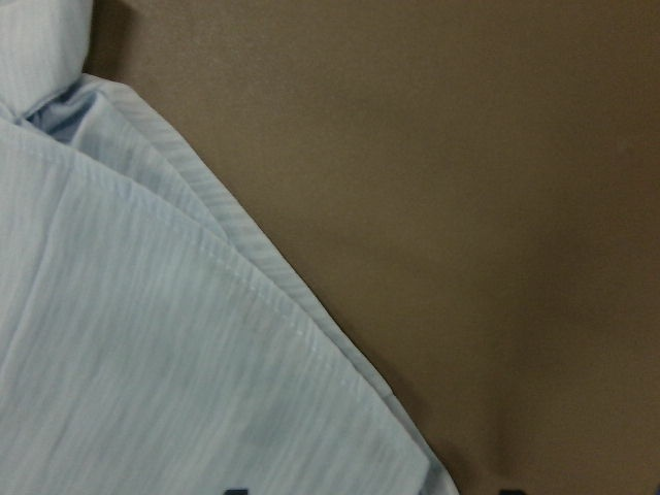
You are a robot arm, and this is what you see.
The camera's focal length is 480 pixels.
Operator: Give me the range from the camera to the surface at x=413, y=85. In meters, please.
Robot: 0.162
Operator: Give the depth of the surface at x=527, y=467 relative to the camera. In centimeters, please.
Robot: 15.2
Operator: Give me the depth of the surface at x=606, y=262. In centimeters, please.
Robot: 15.0
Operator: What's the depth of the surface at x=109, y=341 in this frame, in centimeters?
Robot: 17.4
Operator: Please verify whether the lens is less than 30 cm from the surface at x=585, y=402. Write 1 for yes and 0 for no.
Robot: 1
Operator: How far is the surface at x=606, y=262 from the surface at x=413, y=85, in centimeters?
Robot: 8.5
